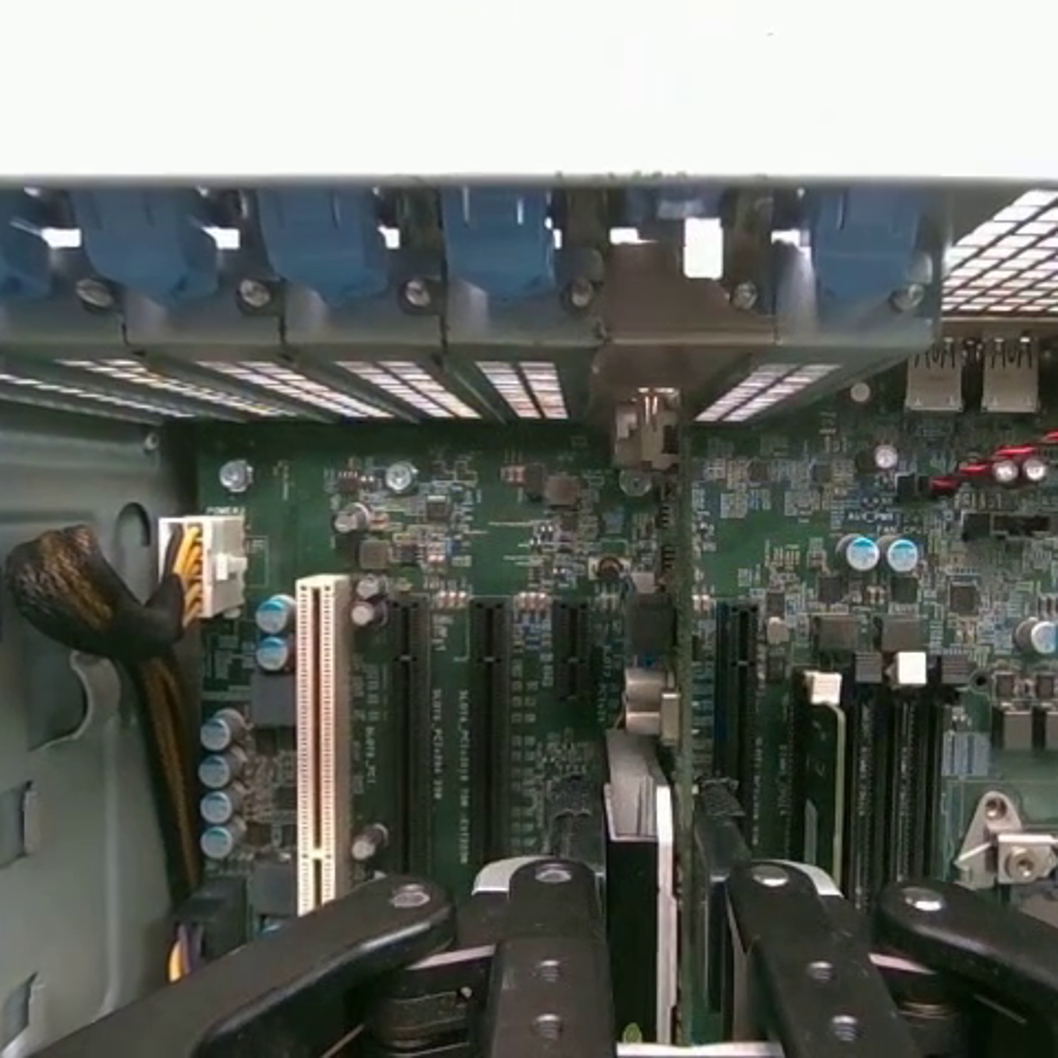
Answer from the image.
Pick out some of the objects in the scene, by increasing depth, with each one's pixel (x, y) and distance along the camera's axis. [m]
- blue plastic latch: [862, 239], 0.095 m
- blue plastic latch: [499, 243], 0.096 m
- blue plastic latch: [327, 241], 0.096 m
- blue plastic latch: [153, 243], 0.097 m
- black cable bundle: [62, 583], 0.152 m
- white power connector: [225, 563], 0.201 m
- white expansion slot: [325, 627], 0.207 m
- black memory slot: [490, 618], 0.210 m
- blue capacitor: [858, 552], 0.211 m
- black memory slot: [737, 624], 0.211 m
- black memory slot: [408, 618], 0.211 m
- blue capacitor: [900, 556], 0.212 m
- blue capacitor: [274, 616], 0.212 m
- black memory slot: [571, 642], 0.212 m
- blue capacitor: [274, 653], 0.212 m
- blue capacitor: [219, 843], 0.215 m

